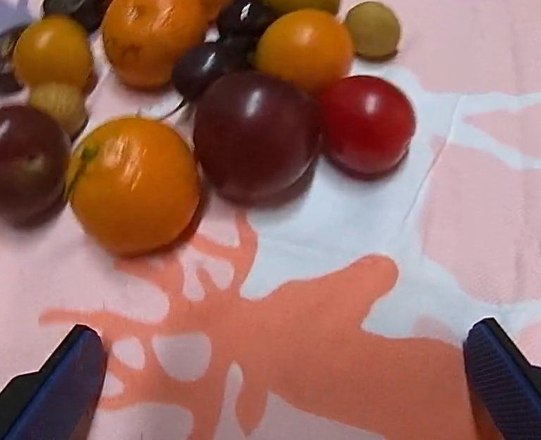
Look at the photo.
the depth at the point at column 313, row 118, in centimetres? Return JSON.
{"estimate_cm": 12.4}
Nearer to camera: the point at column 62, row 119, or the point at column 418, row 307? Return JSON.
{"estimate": "point at column 418, row 307"}
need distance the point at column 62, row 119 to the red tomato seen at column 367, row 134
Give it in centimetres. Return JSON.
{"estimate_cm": 11.4}
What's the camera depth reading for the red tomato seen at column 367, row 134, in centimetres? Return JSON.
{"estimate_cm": 12.5}
